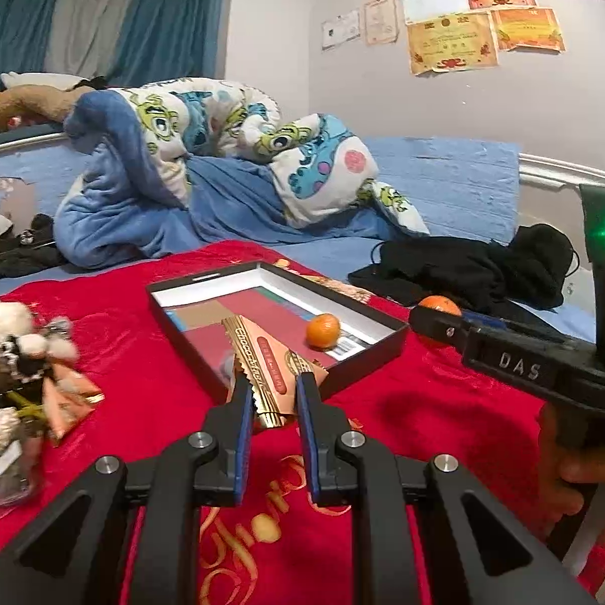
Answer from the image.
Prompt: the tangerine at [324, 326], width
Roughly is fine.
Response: about 38 mm

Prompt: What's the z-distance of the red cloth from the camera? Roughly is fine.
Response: about 252 mm

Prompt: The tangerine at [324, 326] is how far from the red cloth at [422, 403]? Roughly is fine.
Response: about 133 mm

